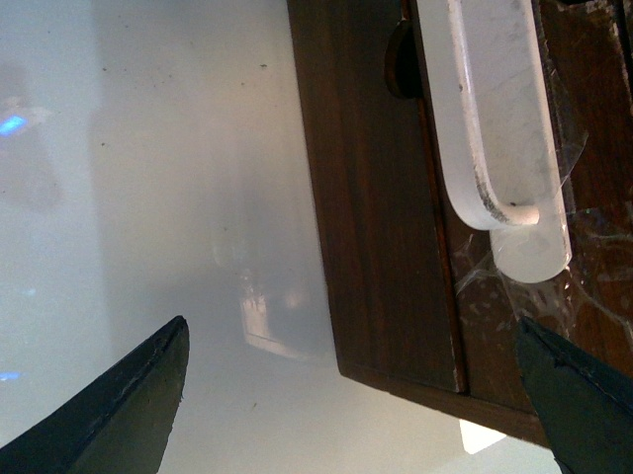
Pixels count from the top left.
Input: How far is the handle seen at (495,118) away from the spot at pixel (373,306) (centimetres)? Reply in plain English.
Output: I'd say 12.4 cm.
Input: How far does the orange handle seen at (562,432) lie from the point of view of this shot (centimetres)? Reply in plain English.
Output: I can't answer that: there isn't an orange handle in the photo.
